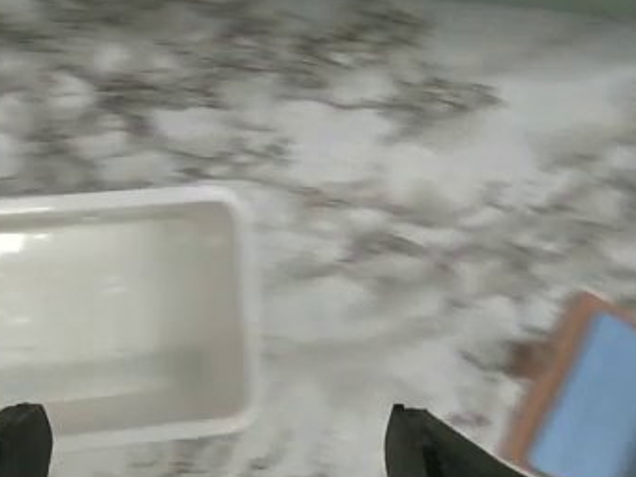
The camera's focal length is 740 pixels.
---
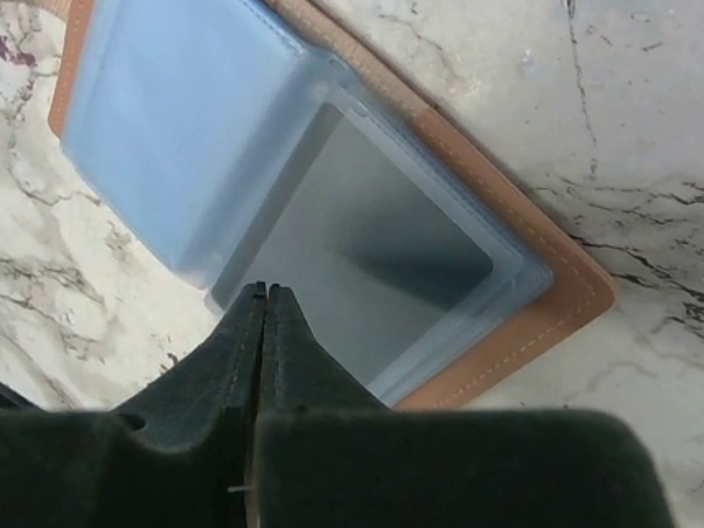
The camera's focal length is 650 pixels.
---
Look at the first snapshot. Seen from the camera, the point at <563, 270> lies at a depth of 0.423 m.
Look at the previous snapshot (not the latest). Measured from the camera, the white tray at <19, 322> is 0.310 m away.
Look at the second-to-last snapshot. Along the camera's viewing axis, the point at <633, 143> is 0.441 m out.
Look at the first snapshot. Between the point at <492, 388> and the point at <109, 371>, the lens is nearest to the point at <109, 371>.
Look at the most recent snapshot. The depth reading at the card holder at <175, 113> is 0.173 m.
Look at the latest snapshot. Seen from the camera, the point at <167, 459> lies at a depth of 0.042 m.
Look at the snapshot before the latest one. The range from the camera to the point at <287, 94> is 0.363 m.
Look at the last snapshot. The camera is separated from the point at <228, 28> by 0.150 m.
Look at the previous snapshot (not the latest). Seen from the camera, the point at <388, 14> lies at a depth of 0.383 m.
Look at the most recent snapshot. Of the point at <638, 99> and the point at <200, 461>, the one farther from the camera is the point at <638, 99>.
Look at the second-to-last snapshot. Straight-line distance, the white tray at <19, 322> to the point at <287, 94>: 0.165 m.
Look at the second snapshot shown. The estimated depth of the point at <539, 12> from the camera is 0.125 m.
